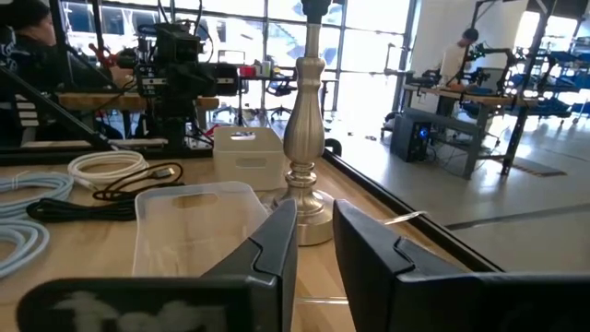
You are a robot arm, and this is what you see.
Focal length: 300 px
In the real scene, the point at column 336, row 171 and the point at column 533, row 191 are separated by 3.0 meters, point to point.
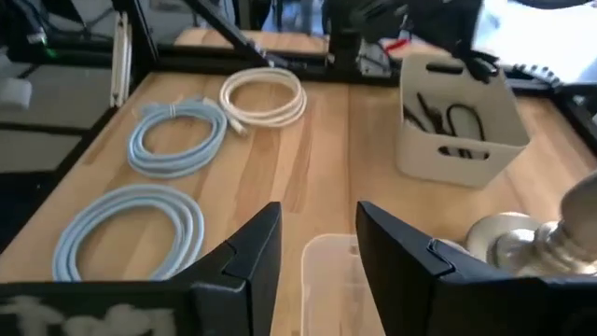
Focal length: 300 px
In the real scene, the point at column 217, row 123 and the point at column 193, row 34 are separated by 0.3 meters, point to point.
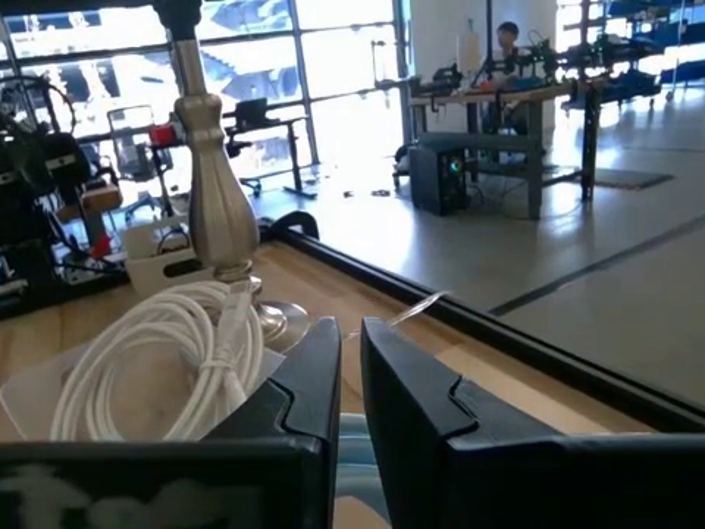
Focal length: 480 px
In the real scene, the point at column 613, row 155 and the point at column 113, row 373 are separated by 4.8 meters, point to point.
